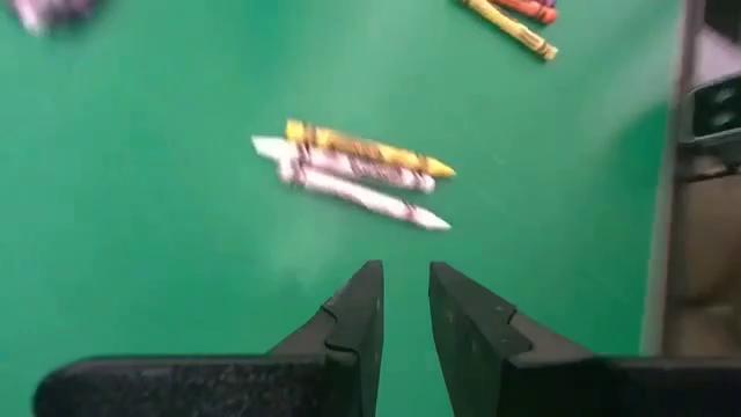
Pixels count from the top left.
> From the wrist camera, does the gold crayon located at column 325, row 138 show up left or right of the gripper? Use a full sentence.
Relative to the end effector, the gold crayon located at column 325, row 138 falls on the left.
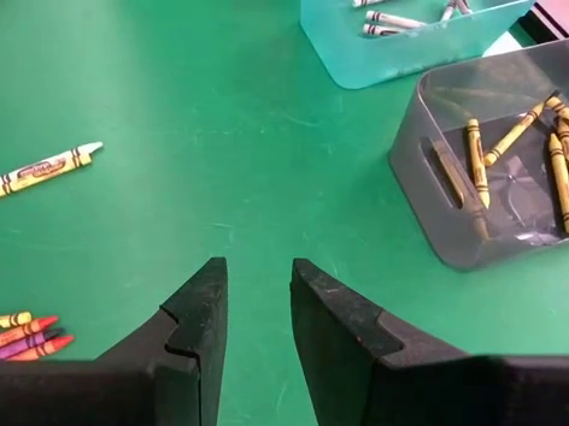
> From the wrist camera, does the yellow crayon located at column 492, row 155 show up left or right of the gripper? Use a full sentence.
Relative to the end effector, the yellow crayon located at column 492, row 155 falls on the right.
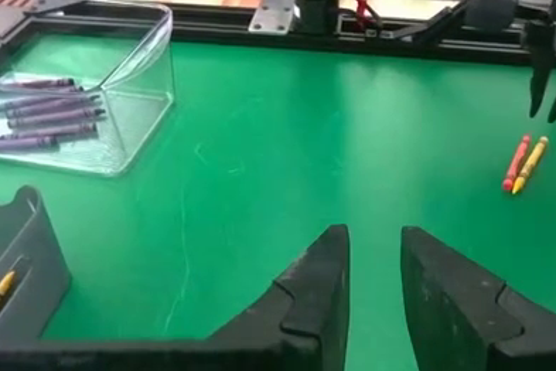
> From the wrist camera, does the red crayon located at column 524, row 142 show up left or right of the gripper? Use a full sentence.
Relative to the end effector, the red crayon located at column 524, row 142 falls on the right.
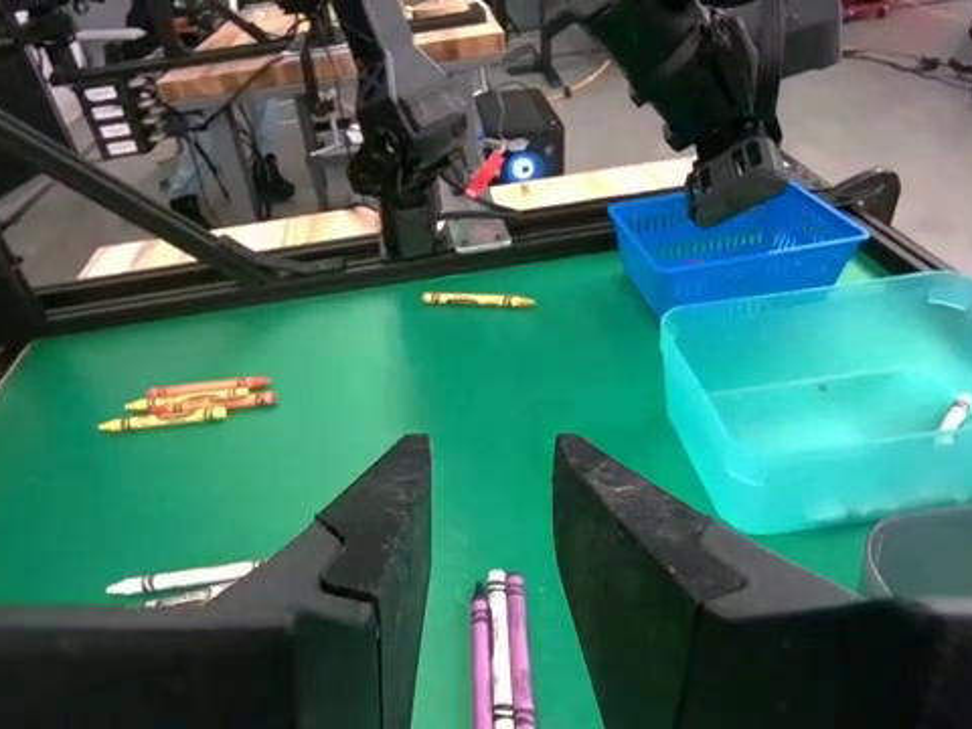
> From the wrist camera, does the teal bin located at column 821, row 373 show up left or right of the gripper? Use a full sentence.
Relative to the end effector, the teal bin located at column 821, row 373 falls on the right.
